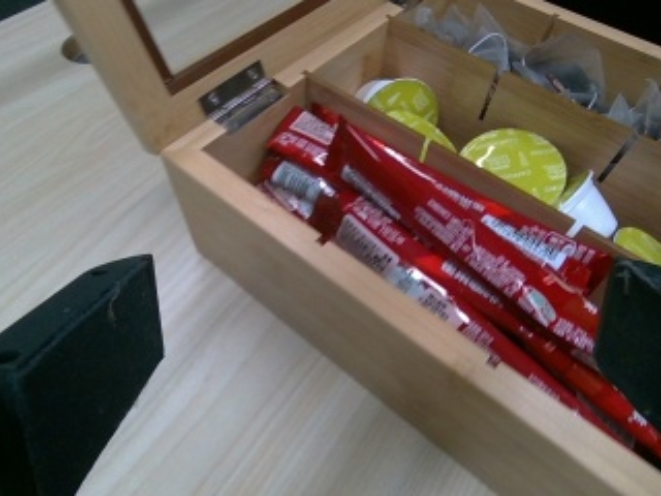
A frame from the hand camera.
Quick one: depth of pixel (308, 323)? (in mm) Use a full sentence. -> The depth of pixel (308, 323) is 199mm.
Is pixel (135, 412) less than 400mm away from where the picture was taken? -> yes
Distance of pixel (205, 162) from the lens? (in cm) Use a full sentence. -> Seen from the camera, pixel (205, 162) lies at a depth of 18.3cm.
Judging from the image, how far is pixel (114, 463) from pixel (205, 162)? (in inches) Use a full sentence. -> Pixel (114, 463) and pixel (205, 162) are 5.1in apart.
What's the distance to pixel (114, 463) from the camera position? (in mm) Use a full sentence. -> Pixel (114, 463) is at a depth of 187mm.
